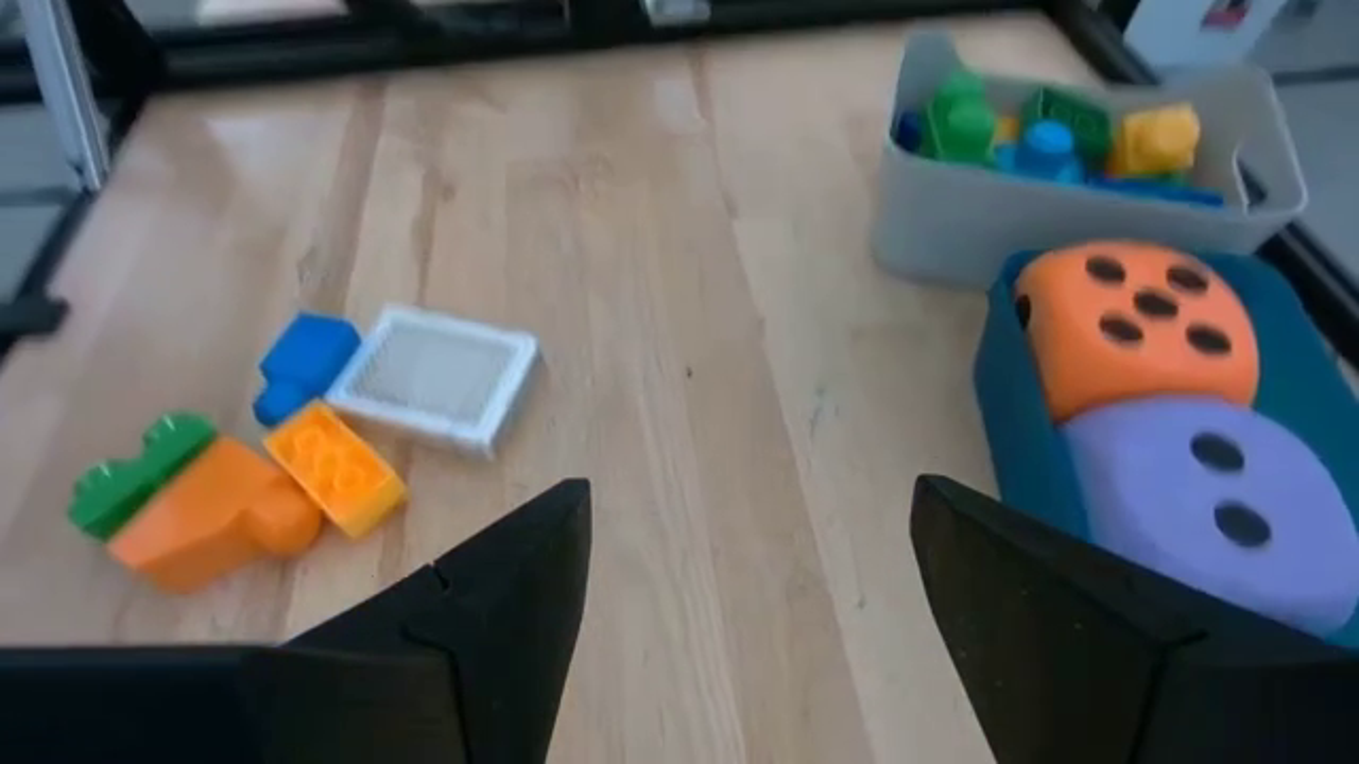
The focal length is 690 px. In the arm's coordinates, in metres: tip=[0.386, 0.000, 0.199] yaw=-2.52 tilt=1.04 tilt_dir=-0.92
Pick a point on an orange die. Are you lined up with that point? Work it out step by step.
Orange die: at (1124, 319)
Where the gripper would land if lowered straight down: (739, 751)
Offset right in the picture ≈ 0.160 m
Offset up in the picture ≈ 0.136 m
Picture right, in the arm's axes = (cos(yaw), sin(yaw)) = (cos(-2.52), sin(-2.52)) = (-0.813, -0.582)
Picture up, in the arm's axes = (-sin(yaw), cos(yaw)) = (0.582, -0.813)
Move = offset right × picture right + offset up × picture up = 0.160 × (-0.813, -0.582) + 0.136 × (0.582, -0.813) = (-0.051, -0.204) m
Goal = tip + move = (0.386, 0.000) + (-0.051, -0.204) = (0.335, -0.204) m
Length of the move = √((-0.051)² + (-0.204)²) = 0.210 m
Lined up (within 0.02 m)? 0.210 ≥ 0.02, so no
